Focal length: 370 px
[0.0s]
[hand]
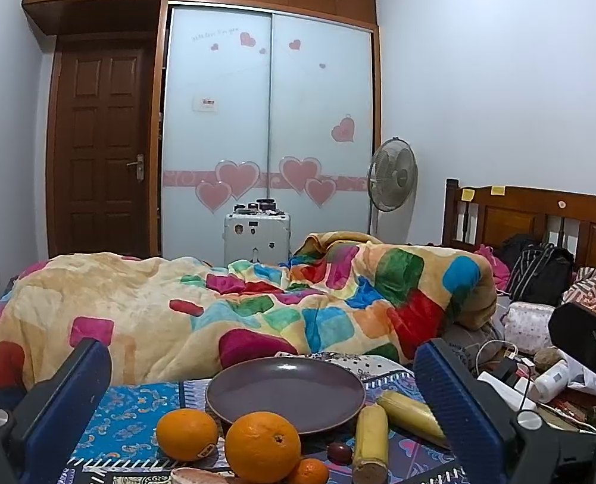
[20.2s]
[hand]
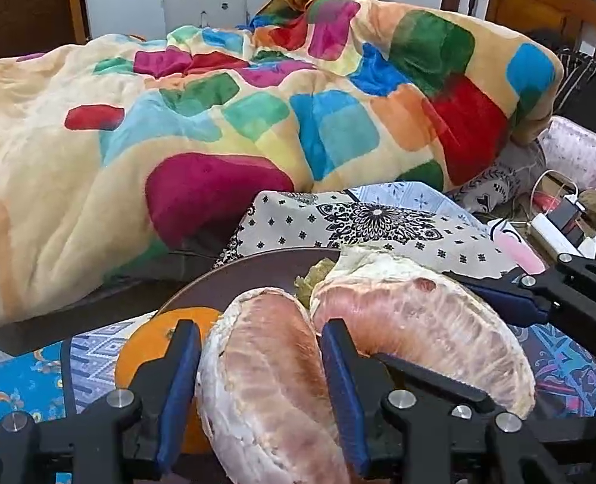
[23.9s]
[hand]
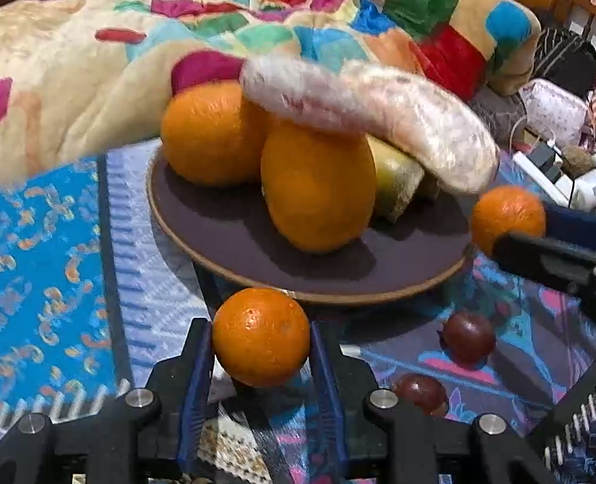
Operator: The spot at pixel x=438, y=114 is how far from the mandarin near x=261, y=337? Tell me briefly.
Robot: About 154 millimetres apart.
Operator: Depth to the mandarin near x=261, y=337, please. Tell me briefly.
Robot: Maybe 107 millimetres.
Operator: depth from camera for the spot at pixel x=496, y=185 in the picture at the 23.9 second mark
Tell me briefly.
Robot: Close to 249 millimetres.
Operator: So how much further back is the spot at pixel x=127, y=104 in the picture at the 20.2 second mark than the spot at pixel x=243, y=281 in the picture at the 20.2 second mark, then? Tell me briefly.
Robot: My estimate is 277 millimetres.
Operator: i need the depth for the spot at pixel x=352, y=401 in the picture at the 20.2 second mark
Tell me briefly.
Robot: I'd say 81 millimetres.
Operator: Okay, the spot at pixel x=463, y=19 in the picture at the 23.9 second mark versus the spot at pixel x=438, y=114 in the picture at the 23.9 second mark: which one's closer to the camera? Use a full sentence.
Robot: It looks like the spot at pixel x=438, y=114 in the picture at the 23.9 second mark is nearer.
